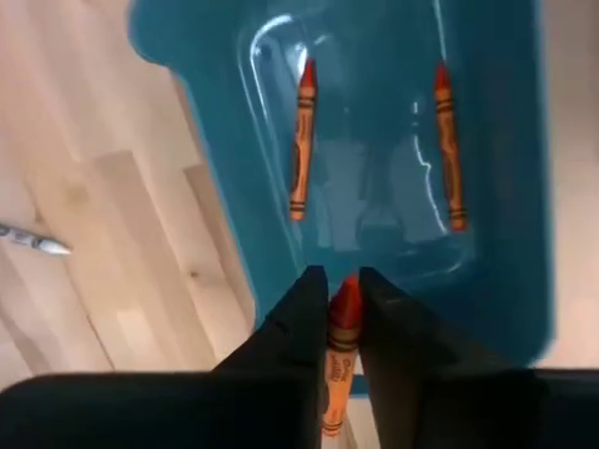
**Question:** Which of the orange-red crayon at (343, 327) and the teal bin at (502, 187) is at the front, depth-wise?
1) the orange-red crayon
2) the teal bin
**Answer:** 1

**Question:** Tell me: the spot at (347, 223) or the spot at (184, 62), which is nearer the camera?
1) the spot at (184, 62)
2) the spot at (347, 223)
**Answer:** 1

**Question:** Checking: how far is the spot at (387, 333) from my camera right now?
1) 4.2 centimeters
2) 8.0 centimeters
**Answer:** 2

